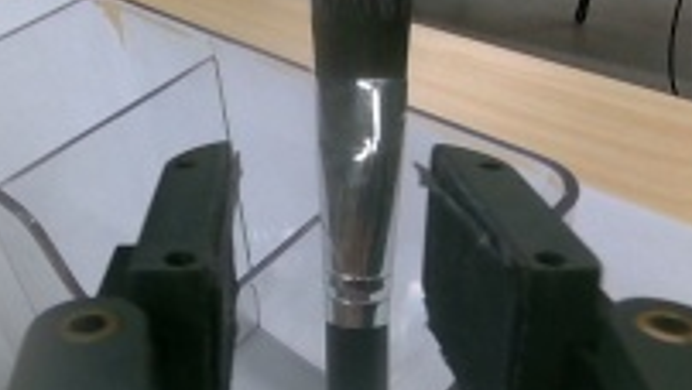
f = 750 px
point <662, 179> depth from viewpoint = 30.2 centimeters
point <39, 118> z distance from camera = 17.2 centimeters
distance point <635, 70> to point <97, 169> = 154.0 centimeters
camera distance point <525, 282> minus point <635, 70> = -145.9 centimeters
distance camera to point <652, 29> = 164.5 centimeters
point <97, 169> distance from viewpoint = 14.8 centimeters
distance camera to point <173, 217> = 8.4 centimeters
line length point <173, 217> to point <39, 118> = 10.6 centimeters
